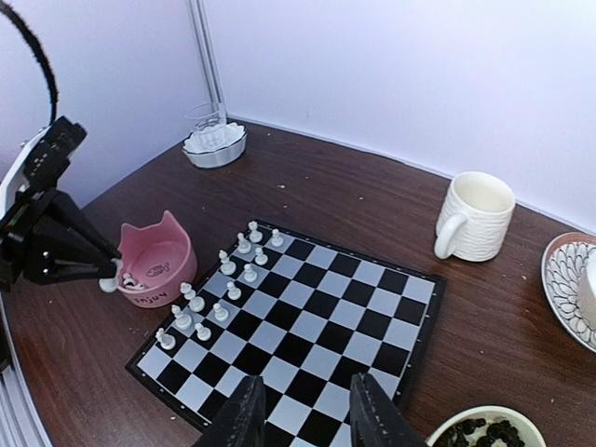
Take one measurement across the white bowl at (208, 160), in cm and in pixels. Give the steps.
True size ≈ 11.5 cm
Edge pixels: (191, 160), (245, 145)
Size in pixels = √((245 − 191)² + (160 − 145)²) = 56 px
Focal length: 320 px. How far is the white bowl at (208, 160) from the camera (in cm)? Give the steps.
Distance from the camera = focal length × true size / size in pixels = 320 × 11.5 / 56 = 65.7 cm
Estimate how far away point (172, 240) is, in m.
0.45
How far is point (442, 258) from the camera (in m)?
0.37
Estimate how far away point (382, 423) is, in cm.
6.4
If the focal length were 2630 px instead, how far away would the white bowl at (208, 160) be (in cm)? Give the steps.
Distance from the camera = focal length × true size / size in pixels = 2630 × 11.5 / 56 = 540.1 cm
